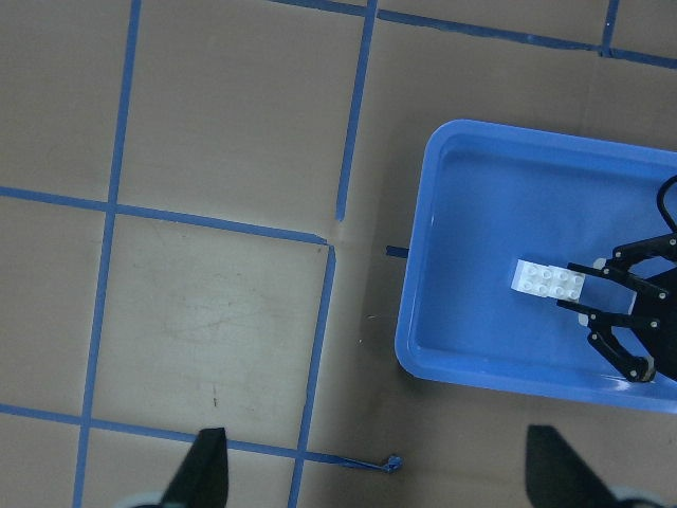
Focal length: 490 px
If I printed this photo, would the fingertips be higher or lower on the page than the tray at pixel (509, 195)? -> In the photo, the fingertips appear lower than the tray at pixel (509, 195).
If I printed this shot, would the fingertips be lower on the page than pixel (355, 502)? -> No.
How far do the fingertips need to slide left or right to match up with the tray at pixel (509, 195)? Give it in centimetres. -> 16.5 centimetres right, approximately.
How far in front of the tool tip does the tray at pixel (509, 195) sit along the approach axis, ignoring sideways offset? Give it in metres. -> Something like 0.367 metres.
